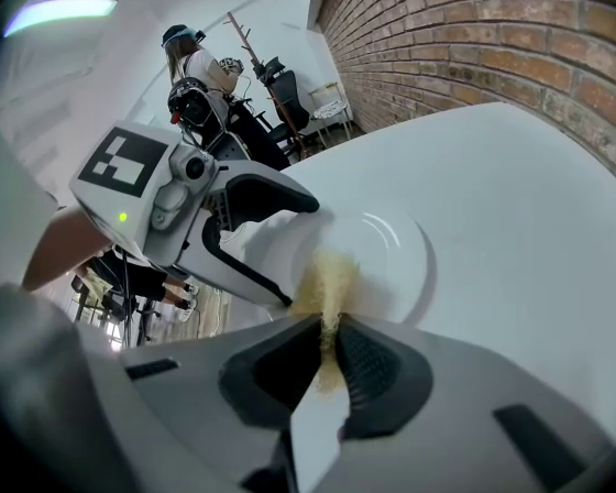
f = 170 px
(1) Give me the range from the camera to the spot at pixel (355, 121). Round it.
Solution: The range from the camera to the spot at pixel (355, 121) is 180cm.
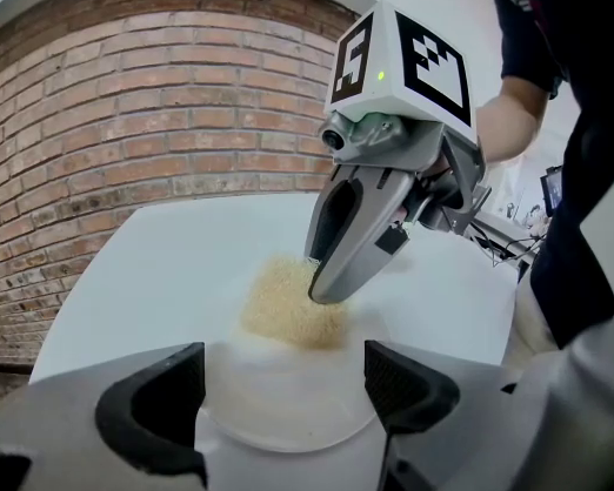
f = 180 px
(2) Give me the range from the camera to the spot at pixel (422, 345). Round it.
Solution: The range from the camera to the spot at pixel (422, 345) is 12cm.
